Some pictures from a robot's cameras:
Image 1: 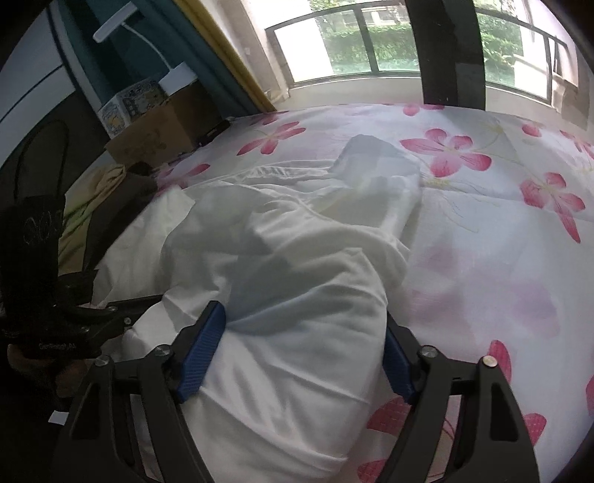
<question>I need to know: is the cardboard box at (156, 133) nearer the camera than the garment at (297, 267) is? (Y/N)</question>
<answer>N</answer>
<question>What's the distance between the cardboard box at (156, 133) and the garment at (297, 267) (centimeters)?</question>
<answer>Around 46cm</answer>
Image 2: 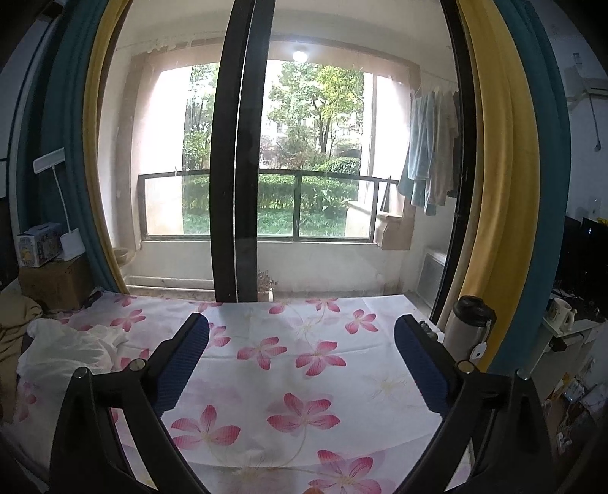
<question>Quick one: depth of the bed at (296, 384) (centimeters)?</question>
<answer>Around 36cm</answer>
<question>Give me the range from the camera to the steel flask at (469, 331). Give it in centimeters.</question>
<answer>Around 27cm</answer>
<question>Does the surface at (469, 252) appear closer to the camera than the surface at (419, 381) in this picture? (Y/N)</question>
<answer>N</answer>
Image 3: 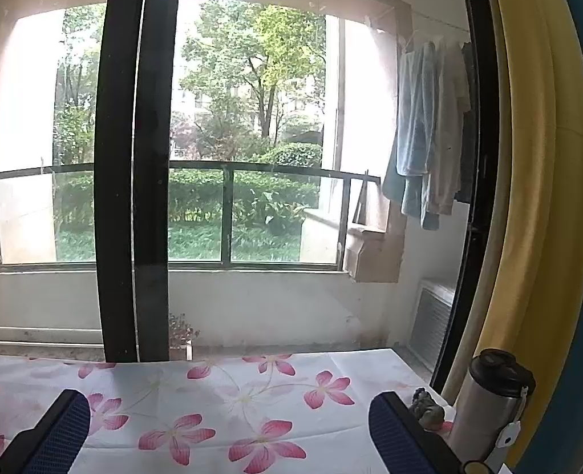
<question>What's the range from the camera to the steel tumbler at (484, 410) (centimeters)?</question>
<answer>Around 29cm</answer>
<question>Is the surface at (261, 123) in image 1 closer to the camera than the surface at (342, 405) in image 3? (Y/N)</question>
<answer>Y</answer>
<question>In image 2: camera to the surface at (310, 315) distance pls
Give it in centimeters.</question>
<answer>Around 57cm</answer>
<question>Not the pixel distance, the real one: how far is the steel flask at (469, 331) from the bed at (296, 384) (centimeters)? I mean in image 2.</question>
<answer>Around 30cm</answer>
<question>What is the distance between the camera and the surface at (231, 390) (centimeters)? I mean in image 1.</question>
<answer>Around 8cm</answer>
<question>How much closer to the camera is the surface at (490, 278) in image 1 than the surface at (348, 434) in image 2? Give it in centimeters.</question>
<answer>16cm</answer>
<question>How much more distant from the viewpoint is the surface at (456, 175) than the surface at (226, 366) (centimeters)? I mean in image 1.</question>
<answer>Around 7cm</answer>
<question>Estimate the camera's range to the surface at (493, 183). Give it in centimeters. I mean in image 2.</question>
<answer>Around 44cm</answer>
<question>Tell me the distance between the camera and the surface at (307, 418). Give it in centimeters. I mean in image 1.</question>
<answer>Around 7cm</answer>
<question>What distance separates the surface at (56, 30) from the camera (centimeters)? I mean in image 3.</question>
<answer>Around 49cm</answer>
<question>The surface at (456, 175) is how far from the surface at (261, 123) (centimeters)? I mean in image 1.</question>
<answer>Around 34cm</answer>
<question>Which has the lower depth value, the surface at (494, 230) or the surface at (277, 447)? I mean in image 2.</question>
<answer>The surface at (277, 447)</answer>
